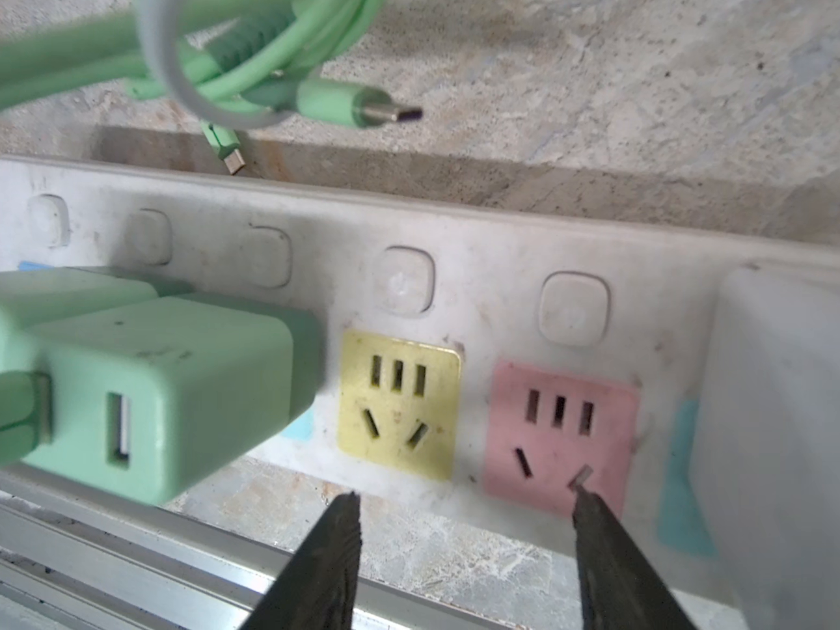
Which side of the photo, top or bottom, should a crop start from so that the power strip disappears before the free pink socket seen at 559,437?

top

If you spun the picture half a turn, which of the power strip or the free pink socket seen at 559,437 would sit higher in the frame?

the free pink socket

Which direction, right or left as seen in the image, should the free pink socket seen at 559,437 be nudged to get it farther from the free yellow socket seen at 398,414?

right

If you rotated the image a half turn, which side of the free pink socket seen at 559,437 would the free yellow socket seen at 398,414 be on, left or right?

right

